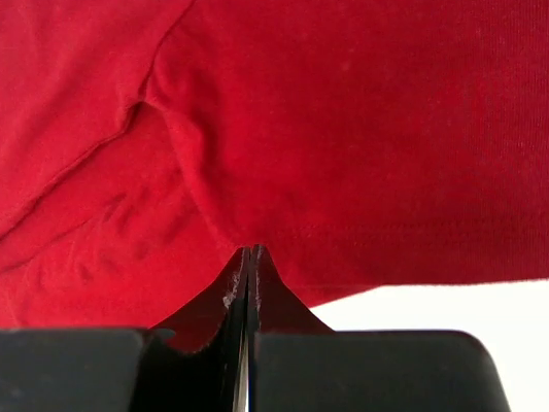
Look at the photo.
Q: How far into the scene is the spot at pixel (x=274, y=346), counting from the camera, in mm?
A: about 33 mm
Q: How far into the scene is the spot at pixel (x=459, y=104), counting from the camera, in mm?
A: about 132 mm
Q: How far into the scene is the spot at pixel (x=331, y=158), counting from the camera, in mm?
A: about 158 mm
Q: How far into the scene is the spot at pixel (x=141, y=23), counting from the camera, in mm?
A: about 176 mm
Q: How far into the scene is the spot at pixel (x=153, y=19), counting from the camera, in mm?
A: about 172 mm
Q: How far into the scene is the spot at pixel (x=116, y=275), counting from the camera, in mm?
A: about 244 mm
